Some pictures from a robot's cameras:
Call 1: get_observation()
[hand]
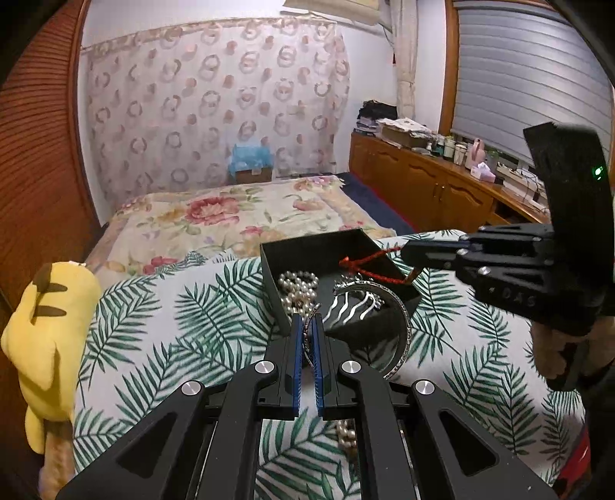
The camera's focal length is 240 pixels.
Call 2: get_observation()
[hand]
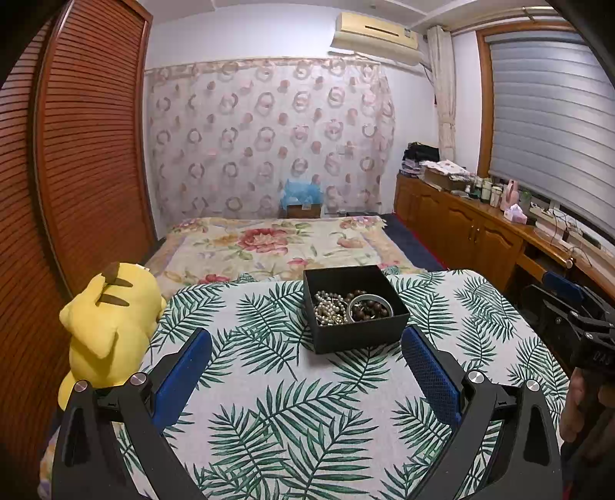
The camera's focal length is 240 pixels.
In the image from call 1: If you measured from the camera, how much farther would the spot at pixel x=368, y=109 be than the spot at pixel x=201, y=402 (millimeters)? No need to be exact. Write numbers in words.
one thousand seven hundred thirty-two millimetres
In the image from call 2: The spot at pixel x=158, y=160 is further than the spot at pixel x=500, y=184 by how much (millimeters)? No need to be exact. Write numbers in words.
three hundred twenty-seven millimetres
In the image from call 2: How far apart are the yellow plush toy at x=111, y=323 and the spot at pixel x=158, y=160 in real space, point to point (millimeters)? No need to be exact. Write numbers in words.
one thousand nine hundred nineteen millimetres
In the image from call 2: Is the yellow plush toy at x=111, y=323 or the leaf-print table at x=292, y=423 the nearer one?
the leaf-print table
